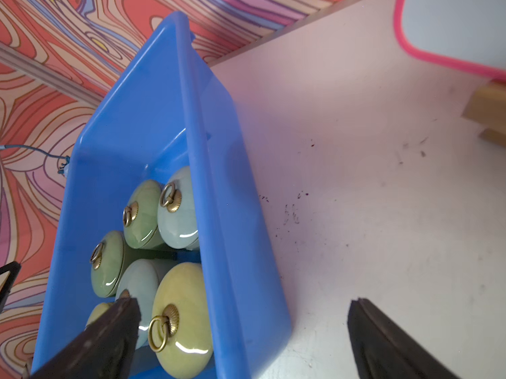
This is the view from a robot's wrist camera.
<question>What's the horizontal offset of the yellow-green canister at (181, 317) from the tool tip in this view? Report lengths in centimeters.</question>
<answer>left by 5.5 centimeters</answer>
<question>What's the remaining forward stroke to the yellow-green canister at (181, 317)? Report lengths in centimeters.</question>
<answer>5.4 centimeters</answer>
